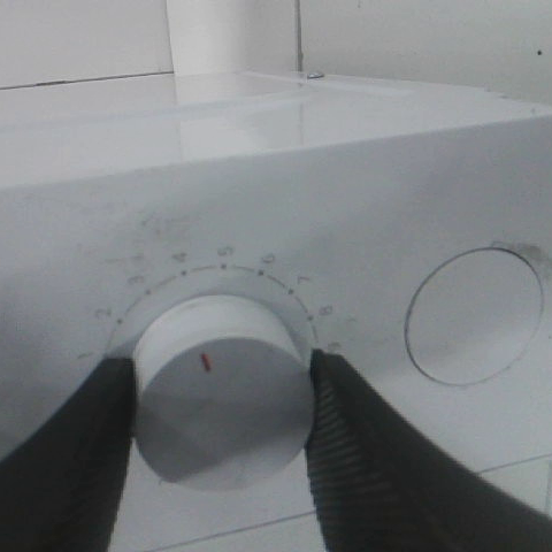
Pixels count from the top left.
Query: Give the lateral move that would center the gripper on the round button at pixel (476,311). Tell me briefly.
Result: Just about 6.1 cm right.
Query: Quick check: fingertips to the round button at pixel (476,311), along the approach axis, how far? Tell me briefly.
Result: Something like 2.0 cm.
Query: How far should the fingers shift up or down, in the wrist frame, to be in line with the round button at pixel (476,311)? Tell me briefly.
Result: Looks like 1.1 cm up.
